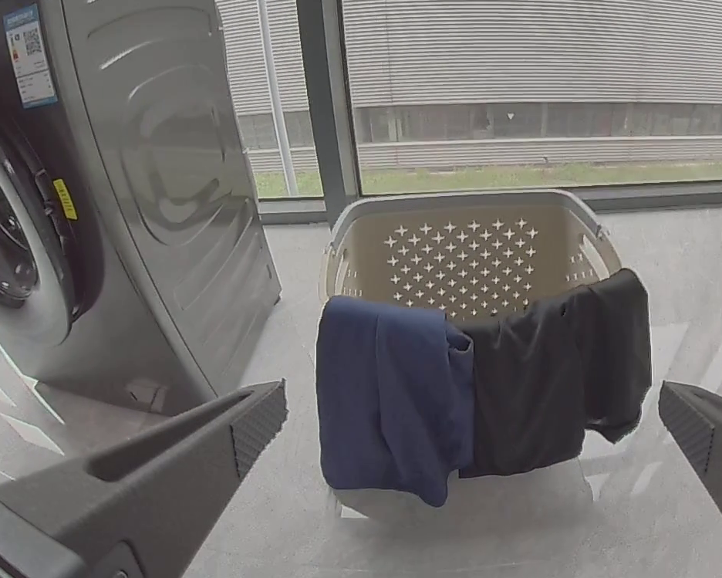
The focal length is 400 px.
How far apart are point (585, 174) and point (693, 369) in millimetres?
719

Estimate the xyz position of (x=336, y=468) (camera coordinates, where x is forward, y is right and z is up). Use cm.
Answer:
(57.5, -4.1, -25.2)

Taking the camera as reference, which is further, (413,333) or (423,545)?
(423,545)

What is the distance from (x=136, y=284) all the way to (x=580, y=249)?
24.79 inches

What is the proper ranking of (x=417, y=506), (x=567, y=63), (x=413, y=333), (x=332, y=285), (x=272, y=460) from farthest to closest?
(x=567, y=63), (x=272, y=460), (x=417, y=506), (x=332, y=285), (x=413, y=333)

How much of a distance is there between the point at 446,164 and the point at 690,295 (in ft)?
2.542

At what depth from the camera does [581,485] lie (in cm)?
54.9

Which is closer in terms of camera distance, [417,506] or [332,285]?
[332,285]

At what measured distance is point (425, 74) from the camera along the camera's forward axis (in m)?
0.983

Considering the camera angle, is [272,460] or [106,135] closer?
[106,135]

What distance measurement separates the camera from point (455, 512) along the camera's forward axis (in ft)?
1.882

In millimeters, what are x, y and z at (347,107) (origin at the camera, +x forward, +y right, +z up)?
(1052, -52, 495)

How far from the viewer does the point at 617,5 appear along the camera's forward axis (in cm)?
74.5

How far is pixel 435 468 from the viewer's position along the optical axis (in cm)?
51.4

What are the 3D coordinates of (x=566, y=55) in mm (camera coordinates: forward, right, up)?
(870, 547, 627)

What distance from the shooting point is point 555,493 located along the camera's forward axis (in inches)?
21.73

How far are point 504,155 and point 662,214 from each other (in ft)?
1.826

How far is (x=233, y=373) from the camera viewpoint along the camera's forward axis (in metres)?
0.785

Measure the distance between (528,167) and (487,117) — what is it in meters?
0.216

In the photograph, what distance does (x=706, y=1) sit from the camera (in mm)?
660

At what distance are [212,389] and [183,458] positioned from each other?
0.689m

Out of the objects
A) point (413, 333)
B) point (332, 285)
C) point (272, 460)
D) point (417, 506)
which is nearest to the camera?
point (413, 333)

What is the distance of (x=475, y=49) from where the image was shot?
2.988ft
